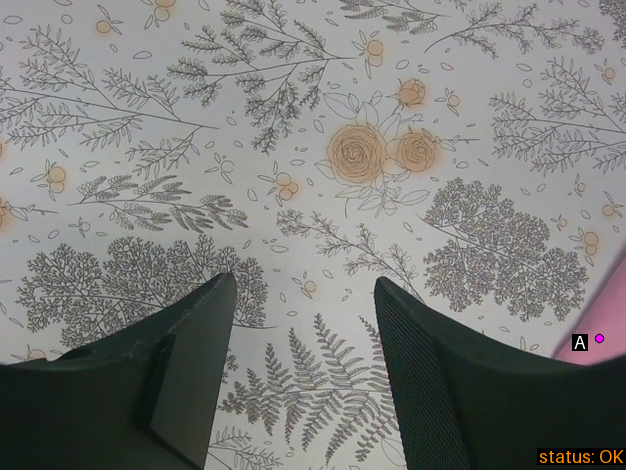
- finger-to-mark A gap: 237 mm
